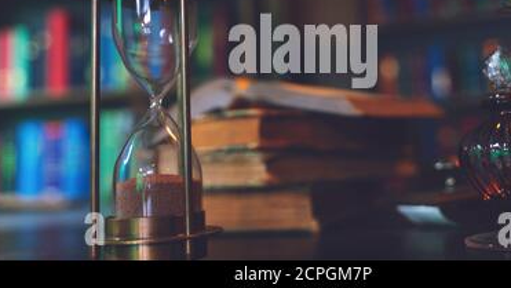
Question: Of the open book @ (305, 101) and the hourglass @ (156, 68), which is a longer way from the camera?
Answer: the open book

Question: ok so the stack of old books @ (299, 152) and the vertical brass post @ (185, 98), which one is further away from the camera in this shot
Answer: the stack of old books

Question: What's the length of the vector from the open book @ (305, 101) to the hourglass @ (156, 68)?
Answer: 5.1 inches

